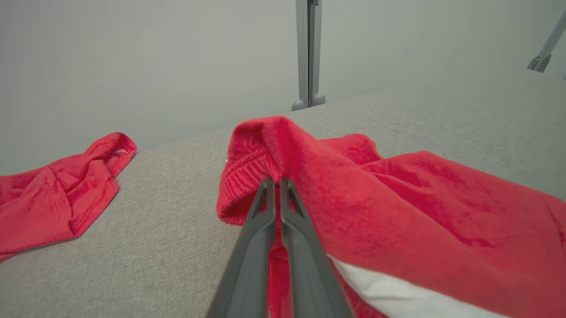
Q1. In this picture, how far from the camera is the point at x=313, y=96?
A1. About 66.8 centimetres

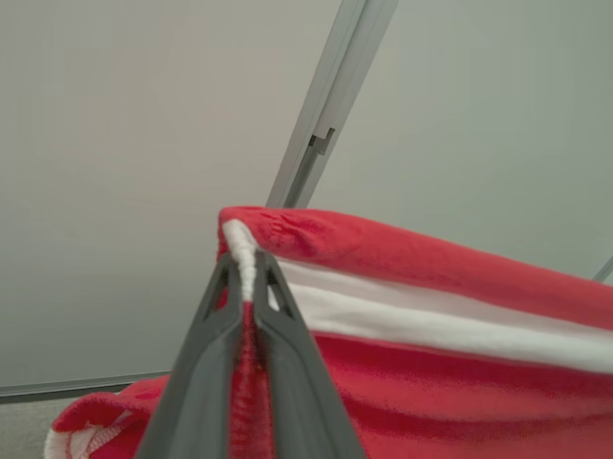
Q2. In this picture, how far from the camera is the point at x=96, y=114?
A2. About 29.3 centimetres

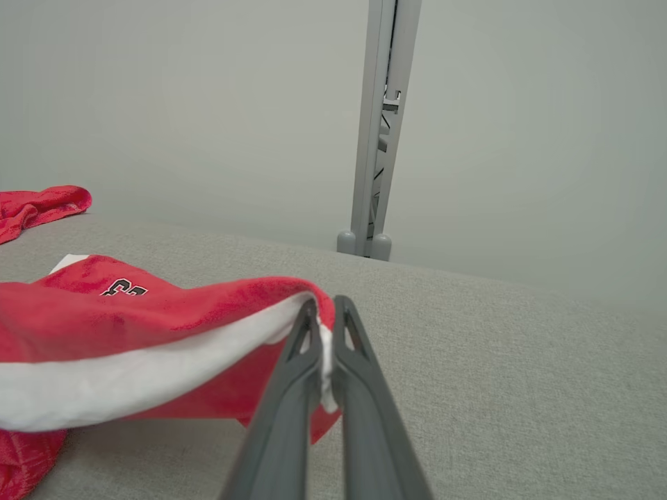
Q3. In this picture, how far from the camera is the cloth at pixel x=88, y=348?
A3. About 13.1 centimetres

